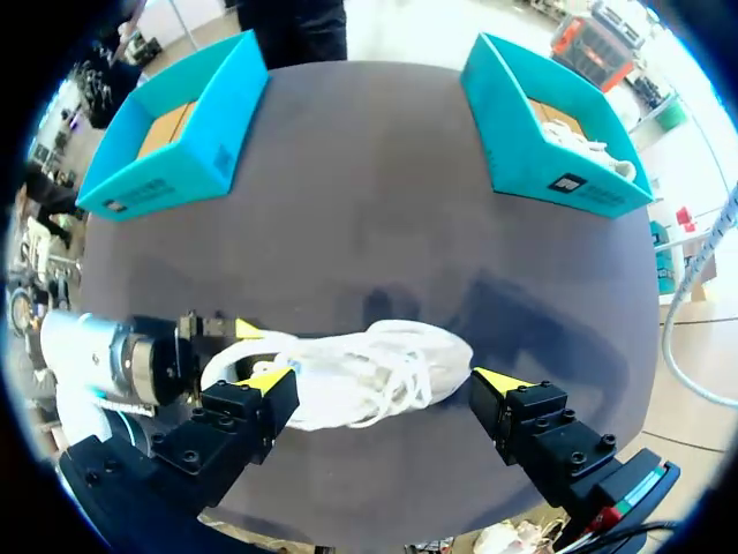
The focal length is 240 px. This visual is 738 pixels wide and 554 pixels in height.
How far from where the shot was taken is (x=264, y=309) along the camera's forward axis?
286mm

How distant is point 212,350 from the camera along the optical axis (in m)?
0.272

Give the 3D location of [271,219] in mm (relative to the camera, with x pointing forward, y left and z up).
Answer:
(299, 155, 87)

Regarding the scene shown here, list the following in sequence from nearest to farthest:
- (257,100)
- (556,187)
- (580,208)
(556,187) → (257,100) → (580,208)

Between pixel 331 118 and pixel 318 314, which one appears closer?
pixel 318 314

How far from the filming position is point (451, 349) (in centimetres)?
23.5

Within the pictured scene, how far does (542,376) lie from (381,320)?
0.903 ft

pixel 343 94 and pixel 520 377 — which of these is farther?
pixel 343 94

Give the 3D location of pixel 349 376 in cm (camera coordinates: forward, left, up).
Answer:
(20.7, 3.2, -8.4)

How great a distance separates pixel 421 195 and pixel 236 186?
10.97 inches

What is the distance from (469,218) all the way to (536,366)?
249 millimetres

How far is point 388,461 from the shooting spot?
276 mm

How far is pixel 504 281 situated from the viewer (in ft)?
1.040

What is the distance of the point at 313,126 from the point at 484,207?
0.980 ft

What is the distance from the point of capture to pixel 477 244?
0.319 meters

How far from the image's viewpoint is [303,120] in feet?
1.051

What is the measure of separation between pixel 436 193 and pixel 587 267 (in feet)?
1.052

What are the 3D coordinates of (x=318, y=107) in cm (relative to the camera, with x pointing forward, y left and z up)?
(32.5, 11.3, 30.1)

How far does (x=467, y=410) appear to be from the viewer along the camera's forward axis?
293mm

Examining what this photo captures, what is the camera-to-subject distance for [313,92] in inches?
12.94

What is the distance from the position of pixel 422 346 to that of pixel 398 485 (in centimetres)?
24.6

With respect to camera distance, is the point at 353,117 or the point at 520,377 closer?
the point at 520,377

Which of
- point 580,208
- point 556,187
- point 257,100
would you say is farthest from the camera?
point 580,208
